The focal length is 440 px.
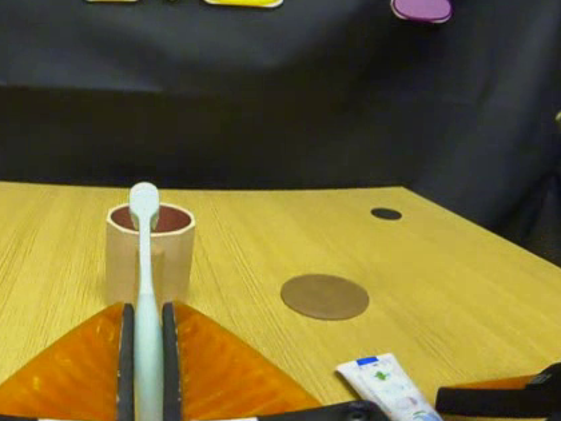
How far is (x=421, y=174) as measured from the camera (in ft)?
2.730

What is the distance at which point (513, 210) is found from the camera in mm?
846

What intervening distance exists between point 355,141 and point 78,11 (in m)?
0.542

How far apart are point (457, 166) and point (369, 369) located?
635mm

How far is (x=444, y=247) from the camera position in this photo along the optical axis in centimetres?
55.1

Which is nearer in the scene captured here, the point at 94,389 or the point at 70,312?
the point at 94,389

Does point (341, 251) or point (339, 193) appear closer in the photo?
point (341, 251)

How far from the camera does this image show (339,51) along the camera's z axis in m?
0.672

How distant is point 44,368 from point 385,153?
0.768 metres

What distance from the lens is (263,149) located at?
28.29 inches

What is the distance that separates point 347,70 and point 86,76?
0.438 metres

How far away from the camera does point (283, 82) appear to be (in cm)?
66.6

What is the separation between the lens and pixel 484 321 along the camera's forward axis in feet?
1.289

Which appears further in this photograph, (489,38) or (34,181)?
(489,38)

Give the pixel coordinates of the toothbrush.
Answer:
(143, 269)

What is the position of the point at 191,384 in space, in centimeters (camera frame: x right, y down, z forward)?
(-2.0, 5.3, 10.4)

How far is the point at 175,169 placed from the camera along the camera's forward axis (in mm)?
687

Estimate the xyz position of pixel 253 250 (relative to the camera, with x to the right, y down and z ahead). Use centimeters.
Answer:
(-3.0, 5.2, 49.2)
